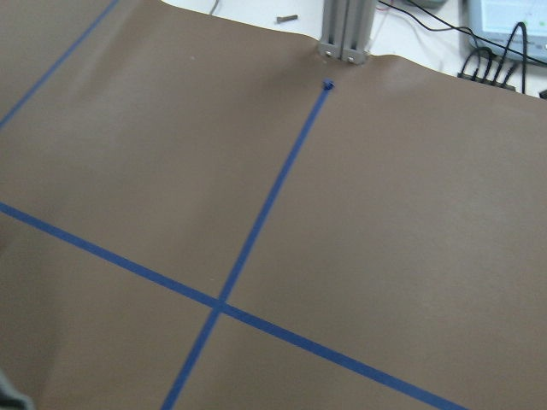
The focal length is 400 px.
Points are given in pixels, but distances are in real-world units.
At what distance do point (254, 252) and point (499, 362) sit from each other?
260 millimetres

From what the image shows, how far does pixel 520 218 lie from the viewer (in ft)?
1.426

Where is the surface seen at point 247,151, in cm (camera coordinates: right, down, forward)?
(-3.4, -6.6, 49.9)

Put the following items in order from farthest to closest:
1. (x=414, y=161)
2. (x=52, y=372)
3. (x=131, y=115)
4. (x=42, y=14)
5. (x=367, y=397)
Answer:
(x=42, y=14), (x=131, y=115), (x=414, y=161), (x=52, y=372), (x=367, y=397)

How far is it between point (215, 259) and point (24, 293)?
8.31 inches

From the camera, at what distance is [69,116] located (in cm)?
54.3

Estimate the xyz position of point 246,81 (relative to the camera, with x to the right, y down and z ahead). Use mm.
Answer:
(-39, -171, 554)

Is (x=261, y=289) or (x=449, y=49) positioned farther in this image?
(x=449, y=49)

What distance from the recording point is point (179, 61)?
0.581 m

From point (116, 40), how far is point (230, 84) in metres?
0.210

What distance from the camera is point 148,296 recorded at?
41.9cm

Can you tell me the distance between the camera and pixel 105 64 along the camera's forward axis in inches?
23.15

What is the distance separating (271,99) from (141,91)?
0.608ft

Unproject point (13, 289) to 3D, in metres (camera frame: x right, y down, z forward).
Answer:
(-0.286, 0.095, 0.431)

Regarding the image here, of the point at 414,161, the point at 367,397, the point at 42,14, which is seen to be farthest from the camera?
the point at 42,14

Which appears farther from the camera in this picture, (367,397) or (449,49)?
(449,49)

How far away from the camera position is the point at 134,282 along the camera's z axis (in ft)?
1.401

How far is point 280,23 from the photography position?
2.491 ft

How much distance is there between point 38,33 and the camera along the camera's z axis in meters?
0.631

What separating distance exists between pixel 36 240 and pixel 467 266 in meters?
0.480

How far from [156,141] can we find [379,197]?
0.954ft

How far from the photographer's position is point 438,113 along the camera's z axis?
50.8 cm

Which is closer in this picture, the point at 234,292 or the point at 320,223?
the point at 234,292
